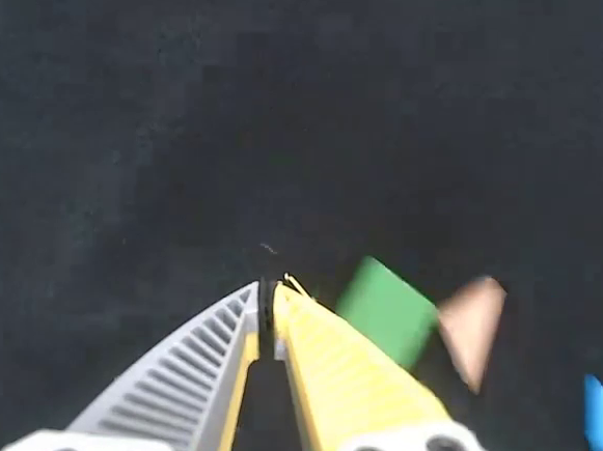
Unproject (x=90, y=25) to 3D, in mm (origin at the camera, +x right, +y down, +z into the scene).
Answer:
(-75, -71, 167)

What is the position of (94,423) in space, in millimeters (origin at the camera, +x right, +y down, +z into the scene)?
(-35, 33, 79)

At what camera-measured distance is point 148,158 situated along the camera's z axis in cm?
17.5

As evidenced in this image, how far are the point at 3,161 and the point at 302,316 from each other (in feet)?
0.392

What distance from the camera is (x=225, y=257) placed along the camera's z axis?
185mm

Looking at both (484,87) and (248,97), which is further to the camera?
(484,87)

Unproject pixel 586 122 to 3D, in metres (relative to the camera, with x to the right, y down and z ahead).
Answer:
(0.142, -0.051, 0.238)

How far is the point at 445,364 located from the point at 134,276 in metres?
0.143

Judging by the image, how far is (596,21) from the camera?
238 mm

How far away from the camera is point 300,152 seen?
19.3 cm

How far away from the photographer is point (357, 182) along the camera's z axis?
7.94 inches

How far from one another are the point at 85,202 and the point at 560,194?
0.215 meters

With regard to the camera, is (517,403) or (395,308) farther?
(517,403)

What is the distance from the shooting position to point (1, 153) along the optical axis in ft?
0.525

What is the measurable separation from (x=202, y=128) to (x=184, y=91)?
1.5 centimetres

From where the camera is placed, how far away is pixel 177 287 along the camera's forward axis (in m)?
0.180

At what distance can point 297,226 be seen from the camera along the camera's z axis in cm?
19.4

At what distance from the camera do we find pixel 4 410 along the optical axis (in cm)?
16.3

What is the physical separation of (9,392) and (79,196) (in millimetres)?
72

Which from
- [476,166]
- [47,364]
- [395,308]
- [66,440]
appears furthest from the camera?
[476,166]

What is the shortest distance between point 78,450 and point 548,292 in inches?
8.95

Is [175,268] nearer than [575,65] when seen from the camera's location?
Yes

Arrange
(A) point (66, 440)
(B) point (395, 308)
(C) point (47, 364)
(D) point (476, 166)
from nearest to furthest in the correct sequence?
1. (A) point (66, 440)
2. (C) point (47, 364)
3. (B) point (395, 308)
4. (D) point (476, 166)
